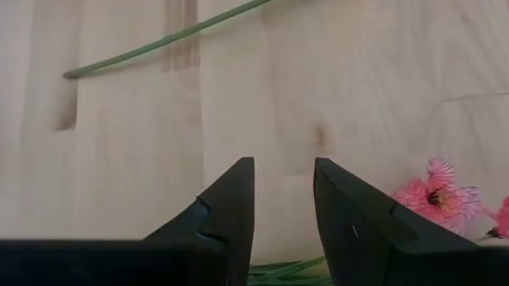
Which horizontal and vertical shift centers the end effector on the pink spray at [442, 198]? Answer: 7.2 centimeters right and 3.2 centimeters down, then it's aligned.
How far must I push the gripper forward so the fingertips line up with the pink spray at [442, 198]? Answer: Close to 2.9 centimeters.
